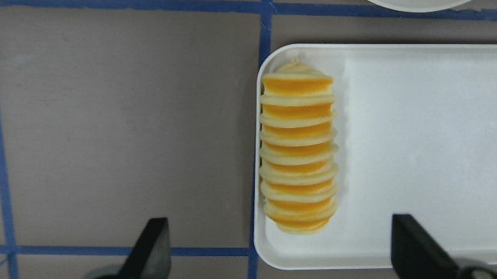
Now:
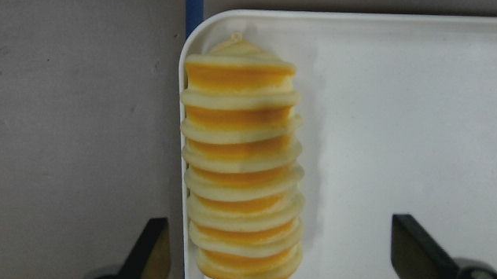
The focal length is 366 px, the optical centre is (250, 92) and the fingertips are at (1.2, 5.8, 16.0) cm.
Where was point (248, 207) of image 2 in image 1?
[305, 168]
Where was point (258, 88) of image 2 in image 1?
[312, 92]
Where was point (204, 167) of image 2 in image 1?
[278, 143]
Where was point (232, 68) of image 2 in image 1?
[297, 80]
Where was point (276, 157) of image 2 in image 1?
[322, 136]
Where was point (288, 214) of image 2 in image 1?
[330, 174]
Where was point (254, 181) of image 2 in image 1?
[309, 151]
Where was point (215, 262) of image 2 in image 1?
[281, 208]
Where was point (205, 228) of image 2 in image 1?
[276, 184]
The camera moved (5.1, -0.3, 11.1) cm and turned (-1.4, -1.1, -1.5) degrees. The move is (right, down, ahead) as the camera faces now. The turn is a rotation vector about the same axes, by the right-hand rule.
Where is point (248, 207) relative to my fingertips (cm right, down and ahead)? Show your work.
Same point in image 1: (305, 168)
Lens distortion: small
Without the rotation = (305, 168) rotated by (1.4, 1.1, 1.5) degrees = (310, 160)
Shift in x = 310 - 248 = 62 px
Pixels from centre = 310 - 250 = 60 px
Depth = (focal length × move right - pixels from centre × move ahead) / shift = (366 × 5.1 - 60 × 11.1) / 62 = (1866.6 - 666) / 62 = 1200.6 / 62 = 19.4 cm
Right of the camera = (x - centre x) × depth / focal length = (248 - 250) × 19.4 / 366 = -0.1 cm
Down from the camera = (y - centre y) × depth / focal length = (207 - 92) × 19.4 / 366 = 6.1 cm
From the fingertips = (right, down, depth) - fingertips = (-0.1, 6.1, 19.4) - (1.2, 5.8, 16.0) = (-1.3, 0.3, 3.4) cm
Between the fingers? no
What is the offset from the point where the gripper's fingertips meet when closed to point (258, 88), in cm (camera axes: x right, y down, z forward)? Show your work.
Same point in image 1: (312, 92)
Lens distortion: small
Without the rotation = (312, 92) rotated by (1.4, 1.1, 1.5) degrees = (319, 85)
Shift in x = 319 - 258 = 61 px
Pixels from centre = 319 - 250 = 69 px
Depth = (focal length × move right - pixels from centre × move ahead) / shift = (366 × 5.1 - 69 × 11.1) / 61 = (1866.6 - 765.9) / 61 = 1100.7 / 61 = 18.0 cm
Right of the camera = (x - centre x) × depth / focal length = (258 - 250) × 18.0 / 366 = 0.4 cm
Down from the camera = (y - centre y) × depth / focal length = (88 - 92) × 18.0 / 366 = -0.2 cm
From the fingertips = (right, down, depth) - fingertips = (0.4, -0.2, 18.0) - (1.2, 5.8, 16.0) = (-0.8, -6.0, 2.0) cm
Between the fingers? no
